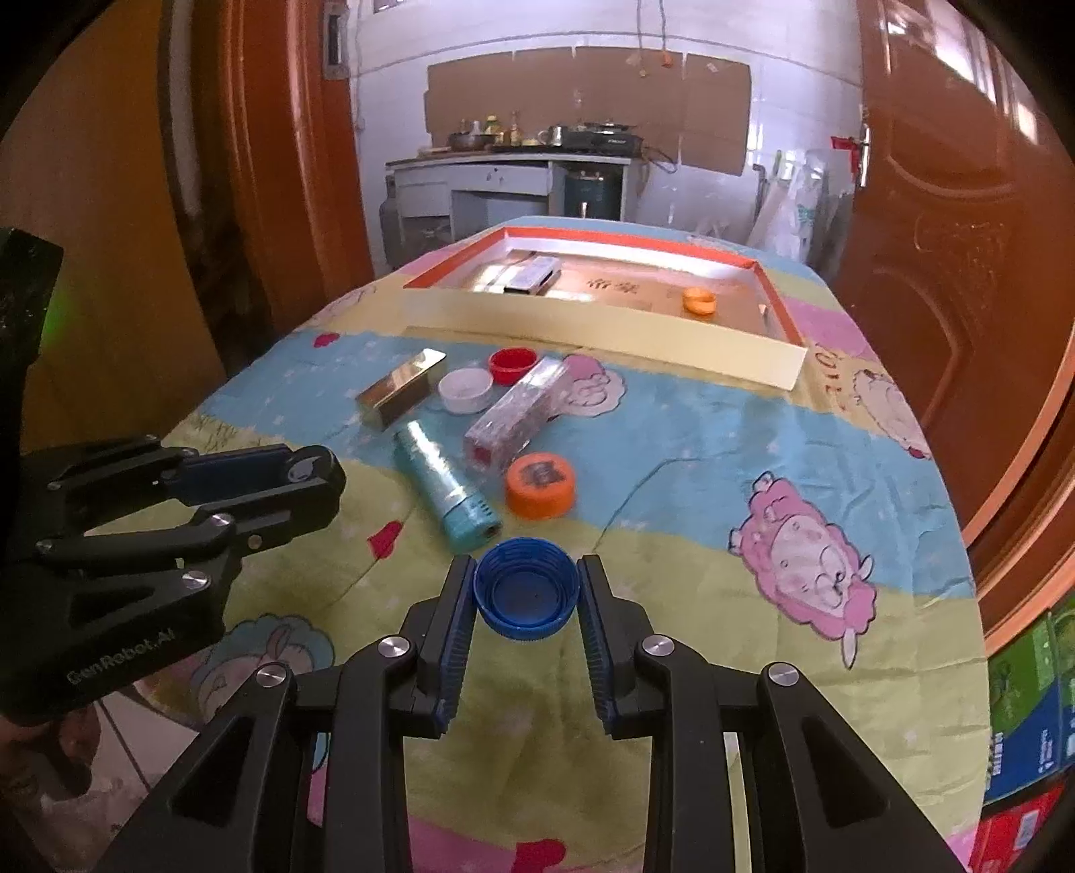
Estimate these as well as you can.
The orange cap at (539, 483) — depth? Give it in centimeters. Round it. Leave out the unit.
17
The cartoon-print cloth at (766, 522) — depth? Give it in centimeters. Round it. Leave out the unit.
16
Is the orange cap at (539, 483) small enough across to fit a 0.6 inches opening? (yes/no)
No.
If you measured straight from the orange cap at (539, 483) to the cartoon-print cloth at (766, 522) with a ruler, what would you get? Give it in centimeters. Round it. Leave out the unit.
10
